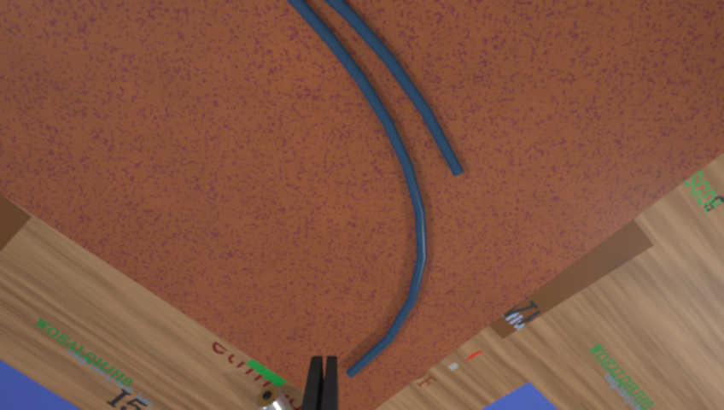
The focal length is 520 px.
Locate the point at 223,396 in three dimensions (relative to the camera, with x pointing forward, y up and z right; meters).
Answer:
(0.276, -0.102, -0.074)

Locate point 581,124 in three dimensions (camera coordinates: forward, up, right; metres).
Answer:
(0.203, 0.031, 0.086)

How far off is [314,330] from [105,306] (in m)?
0.101

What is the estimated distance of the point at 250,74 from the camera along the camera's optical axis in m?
0.196

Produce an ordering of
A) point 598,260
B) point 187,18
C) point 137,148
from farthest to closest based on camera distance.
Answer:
point 598,260
point 137,148
point 187,18

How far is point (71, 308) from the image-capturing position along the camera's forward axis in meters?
0.250

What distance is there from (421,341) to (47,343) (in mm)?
187

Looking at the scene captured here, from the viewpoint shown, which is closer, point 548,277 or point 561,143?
point 561,143

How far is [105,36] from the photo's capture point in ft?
0.625

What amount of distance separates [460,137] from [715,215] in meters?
0.117

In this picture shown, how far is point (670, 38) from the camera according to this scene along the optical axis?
7.37 inches

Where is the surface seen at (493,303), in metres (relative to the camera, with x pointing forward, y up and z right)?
(0.243, -0.046, 0.061)

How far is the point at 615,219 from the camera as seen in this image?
222 mm

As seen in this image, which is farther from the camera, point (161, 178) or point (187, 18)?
point (161, 178)

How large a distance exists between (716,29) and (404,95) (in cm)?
11.3

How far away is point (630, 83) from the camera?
195 millimetres

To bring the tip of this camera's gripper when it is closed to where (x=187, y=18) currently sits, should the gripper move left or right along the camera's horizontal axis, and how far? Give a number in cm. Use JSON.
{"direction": "left", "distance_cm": 5.5}

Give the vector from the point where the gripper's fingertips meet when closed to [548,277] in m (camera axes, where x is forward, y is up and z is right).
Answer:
(0.119, 0.004, 0.093)

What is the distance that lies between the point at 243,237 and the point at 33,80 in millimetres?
101

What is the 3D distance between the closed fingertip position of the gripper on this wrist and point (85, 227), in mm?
161

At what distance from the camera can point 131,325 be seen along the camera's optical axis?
0.254 meters

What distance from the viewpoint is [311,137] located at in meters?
0.207

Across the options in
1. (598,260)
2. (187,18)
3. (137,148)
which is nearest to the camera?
(187,18)

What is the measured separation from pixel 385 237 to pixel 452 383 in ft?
0.312

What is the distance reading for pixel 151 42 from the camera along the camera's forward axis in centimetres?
19.1

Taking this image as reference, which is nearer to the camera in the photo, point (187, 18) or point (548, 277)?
point (187, 18)
